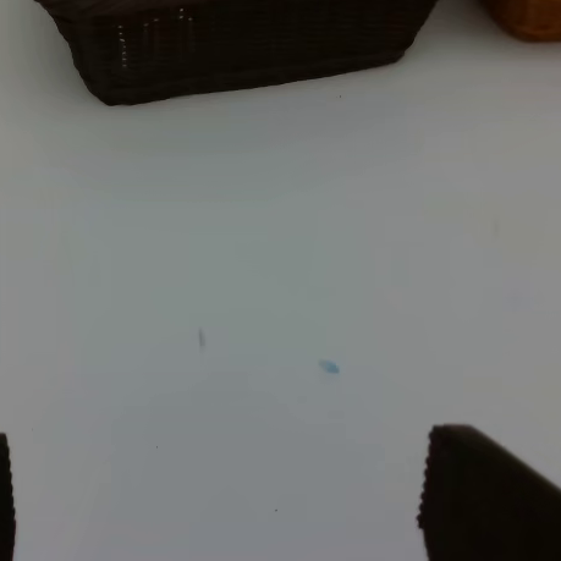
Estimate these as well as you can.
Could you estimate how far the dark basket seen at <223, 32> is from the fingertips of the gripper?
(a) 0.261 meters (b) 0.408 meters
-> (b) 0.408 meters
